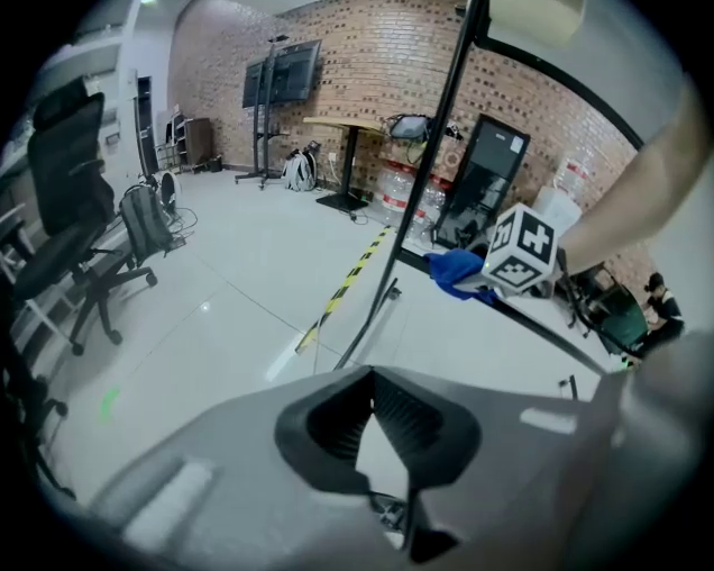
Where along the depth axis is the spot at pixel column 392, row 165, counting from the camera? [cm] 102.8 cm
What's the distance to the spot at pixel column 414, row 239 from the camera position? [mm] 1111 mm
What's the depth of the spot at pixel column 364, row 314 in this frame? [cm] 64.1 cm
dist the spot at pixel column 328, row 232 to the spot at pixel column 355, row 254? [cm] 26.7 cm
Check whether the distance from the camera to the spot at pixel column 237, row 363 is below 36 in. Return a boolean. True
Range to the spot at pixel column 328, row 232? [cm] 102.5 cm
